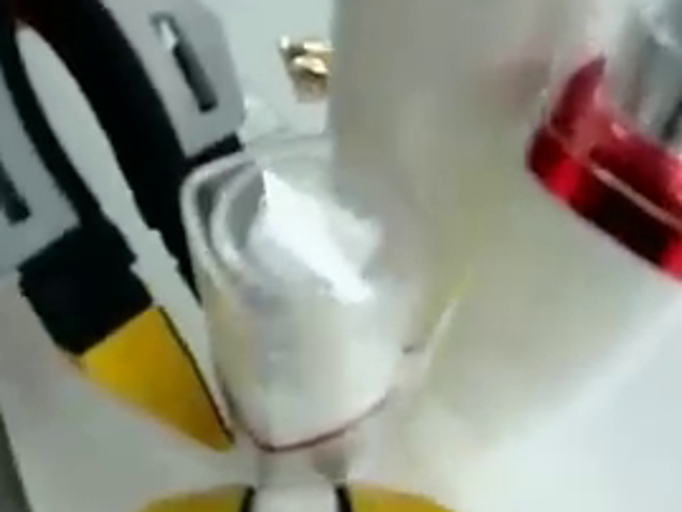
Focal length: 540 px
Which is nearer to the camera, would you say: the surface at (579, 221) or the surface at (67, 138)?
the surface at (579, 221)
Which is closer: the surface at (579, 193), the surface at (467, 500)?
the surface at (579, 193)
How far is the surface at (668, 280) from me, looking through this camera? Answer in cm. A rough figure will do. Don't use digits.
seven centimetres
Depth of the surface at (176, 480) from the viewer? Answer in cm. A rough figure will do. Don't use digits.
fifteen centimetres
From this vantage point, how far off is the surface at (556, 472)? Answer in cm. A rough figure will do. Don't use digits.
sixteen centimetres
